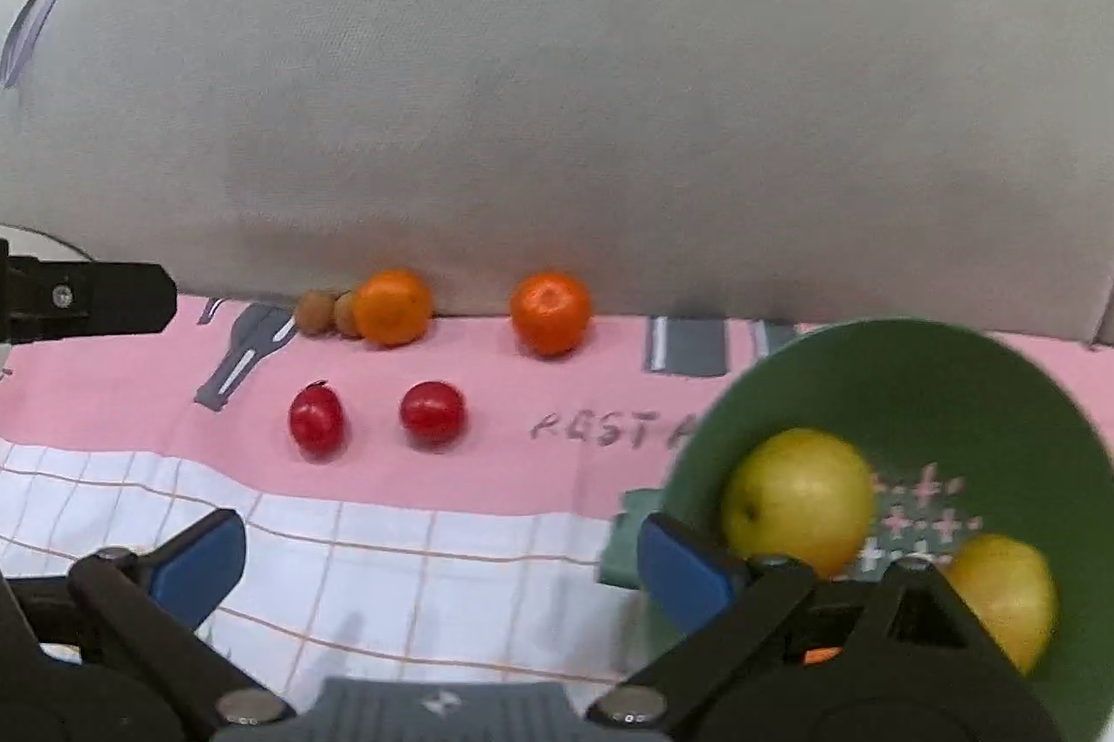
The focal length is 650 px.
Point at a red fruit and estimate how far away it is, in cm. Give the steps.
Position in the image: (432, 408)
Edge pixels: (400, 413), (465, 413)
Size in the image = 465 - 400 = 65 px
Physical size ~ 3.1 cm
Distance from the camera = focal length * physical size / size in the image = 650 * 3.1 / 65 = 31.0 cm
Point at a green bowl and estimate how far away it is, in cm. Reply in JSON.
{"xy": [941, 408], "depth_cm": 20.5}
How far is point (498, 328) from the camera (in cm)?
36.2
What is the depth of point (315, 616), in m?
0.28
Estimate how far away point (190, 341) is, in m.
0.40
